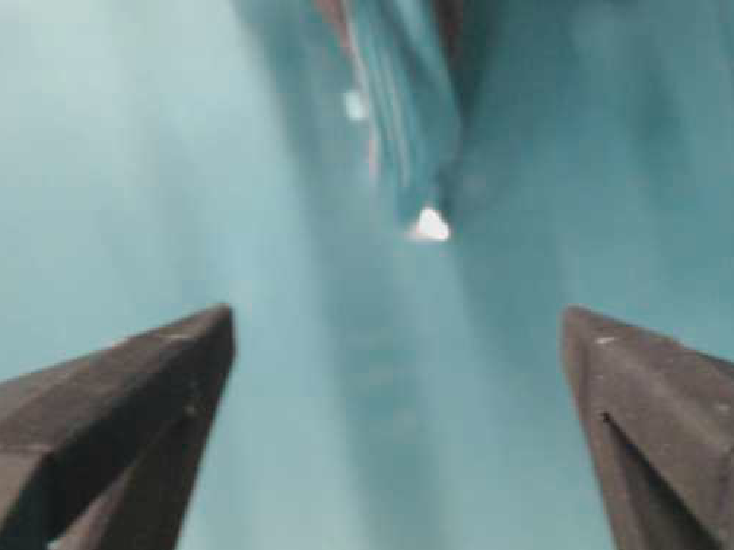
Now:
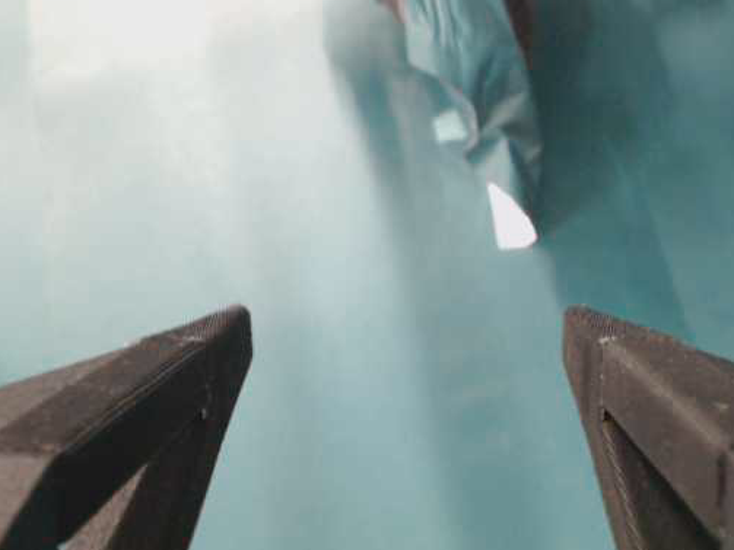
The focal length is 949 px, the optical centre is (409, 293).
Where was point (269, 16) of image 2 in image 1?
out of view
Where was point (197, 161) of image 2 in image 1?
[94, 116]
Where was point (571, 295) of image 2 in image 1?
[476, 285]
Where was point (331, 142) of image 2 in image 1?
[240, 108]
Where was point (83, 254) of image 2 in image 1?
out of view
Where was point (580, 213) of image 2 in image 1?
[486, 206]
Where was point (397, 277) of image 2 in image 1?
[308, 259]
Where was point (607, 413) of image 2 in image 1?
on the gripper
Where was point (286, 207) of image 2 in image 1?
[193, 176]
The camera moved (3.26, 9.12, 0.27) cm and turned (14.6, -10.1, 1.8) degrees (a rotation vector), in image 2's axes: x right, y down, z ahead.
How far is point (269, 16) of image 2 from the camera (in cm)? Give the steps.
Same point in image 1: out of view, so can't triangulate
Depth ≈ 42.7 cm
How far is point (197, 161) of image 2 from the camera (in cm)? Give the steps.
Same point in image 1: (94, 116)
Lens distortion: small
Without the rotation = (94, 116) rotated by (-14.6, 10.1, -1.8) degrees = (273, 370)
Shift in y = 370 - 161 = 209 px
Pixels from centre = 370 - 293 = 77 px
Depth = (focal length · move down - pixels from centre · move ahead) / shift = (949 · 9.12 - 77 · 0.27) / 209 = (8654.88 - 20.79) / 209 = 8634.09 / 209 = 41.3 cm
